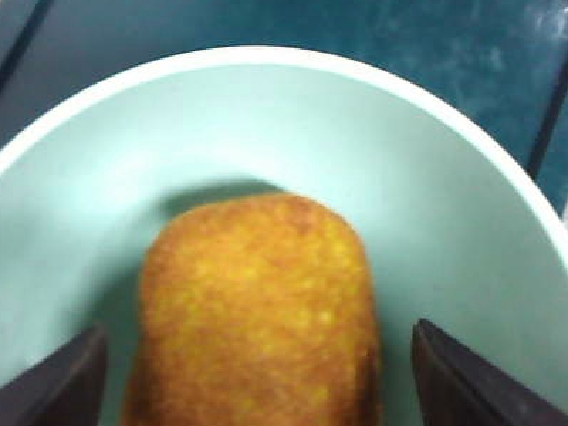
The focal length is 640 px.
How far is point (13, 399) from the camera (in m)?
0.093
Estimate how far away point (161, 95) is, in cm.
13.2
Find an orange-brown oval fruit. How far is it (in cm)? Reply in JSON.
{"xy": [256, 358], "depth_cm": 11.9}
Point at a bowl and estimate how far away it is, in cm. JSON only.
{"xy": [480, 243], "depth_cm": 12.9}
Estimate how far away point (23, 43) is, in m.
0.183
